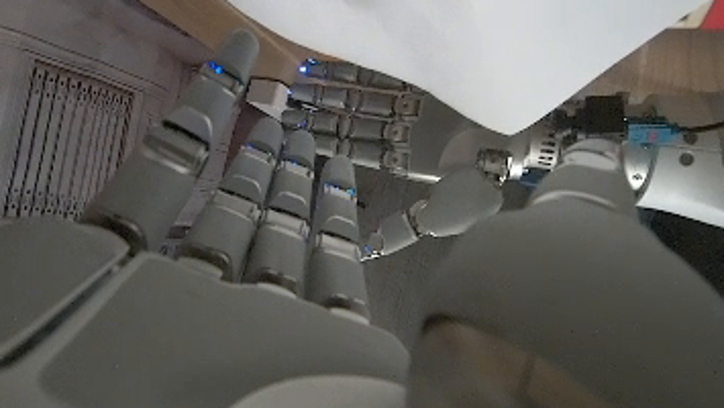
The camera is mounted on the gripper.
**Question:** Find the distance between the point at (x=512, y=168) and the camera. (Unit: m) Digits only.
**Answer:** 0.336

**Question:** How much extra depth does the point at (x=105, y=7) have over the point at (x=614, y=145) (m)? Digits only.
**Answer:** 0.271

**Question:** I'd like to know which is nearer the camera: the point at (x=72, y=166) or the point at (x=688, y=54).
**Answer:** point at (x=688, y=54)

**Question:** how far away is the point at (x=33, y=180) from the camera in this shot
(Unit: m) Digits only.
**Answer:** 0.567

**Question:** What's the distance from my viewpoint to the point at (x=72, y=15) (m)? Digits only.
**Answer:** 0.570

